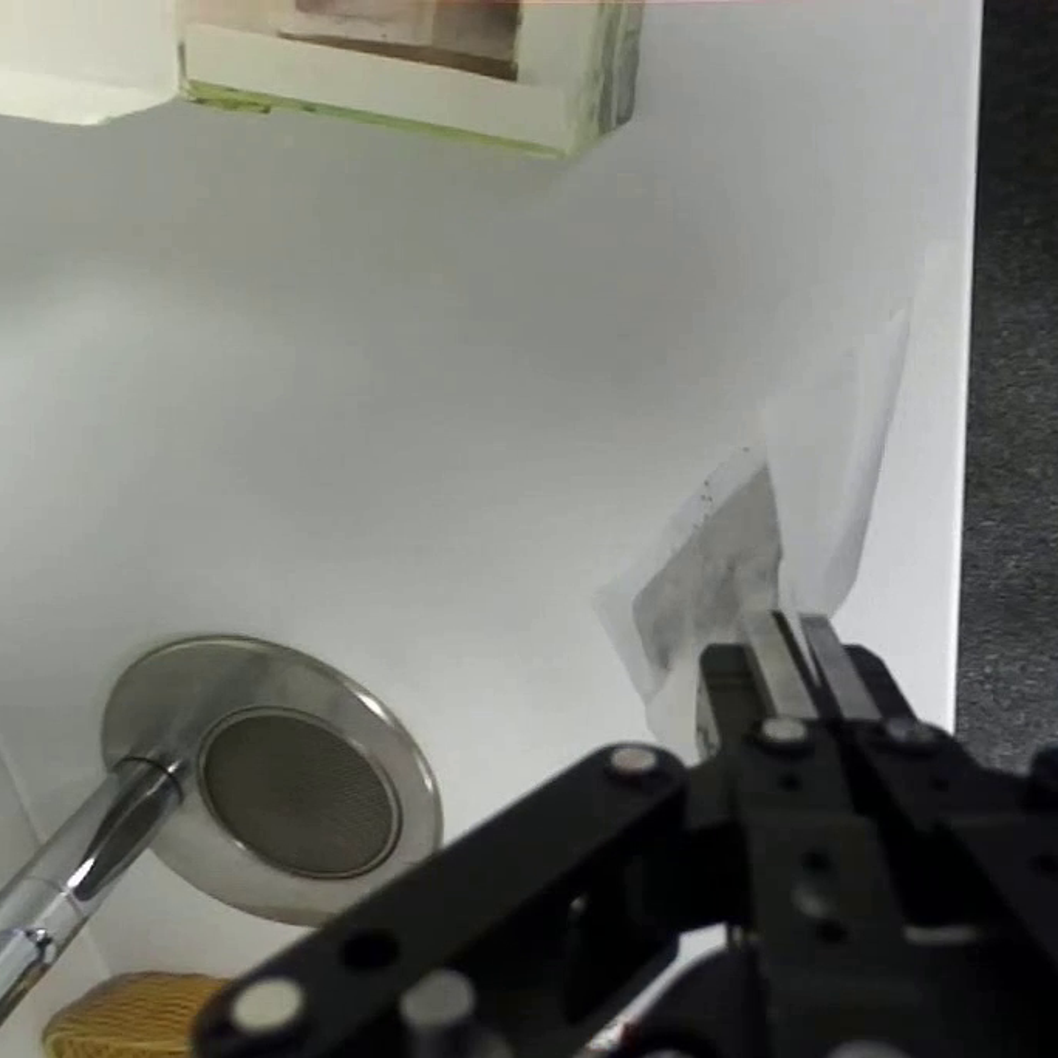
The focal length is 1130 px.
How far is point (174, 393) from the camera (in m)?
0.574
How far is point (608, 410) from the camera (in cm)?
52.6
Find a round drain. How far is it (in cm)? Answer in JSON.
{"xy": [300, 798], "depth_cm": 69.4}
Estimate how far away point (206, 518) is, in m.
0.607
